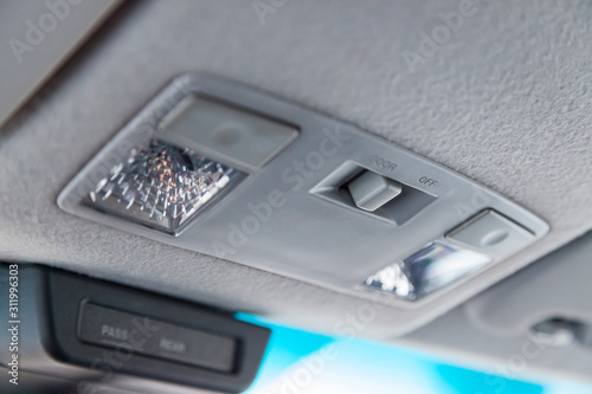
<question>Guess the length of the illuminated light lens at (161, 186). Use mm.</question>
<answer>56 millimeters</answer>
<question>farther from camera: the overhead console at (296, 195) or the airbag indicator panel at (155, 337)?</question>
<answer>the airbag indicator panel</answer>
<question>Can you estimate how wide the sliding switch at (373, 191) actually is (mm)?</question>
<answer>14 millimeters</answer>
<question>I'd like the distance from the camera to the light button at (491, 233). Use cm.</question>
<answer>39.6 centimeters</answer>
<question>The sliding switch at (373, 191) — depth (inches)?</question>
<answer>13.8 inches</answer>
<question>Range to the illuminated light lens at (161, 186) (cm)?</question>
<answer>35.9 centimeters</answer>
